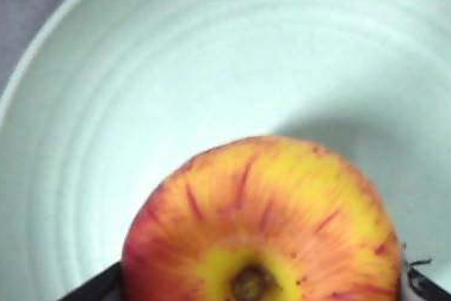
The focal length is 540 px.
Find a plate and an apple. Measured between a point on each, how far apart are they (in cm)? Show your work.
Plate: at (347, 28), depth ≈ 17.7 cm
Apple: at (263, 255), depth ≈ 11.8 cm
Offset across the image ≈ 7.1 cm
Depth offset = 17.7 - 11.8 = 5.9 cm
Total distance = √(offset across the image² + depth offset²) = √(7.1² + 5.9²) = 9.2 cm
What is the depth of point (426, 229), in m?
0.180
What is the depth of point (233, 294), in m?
0.120
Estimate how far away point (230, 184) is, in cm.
11.8
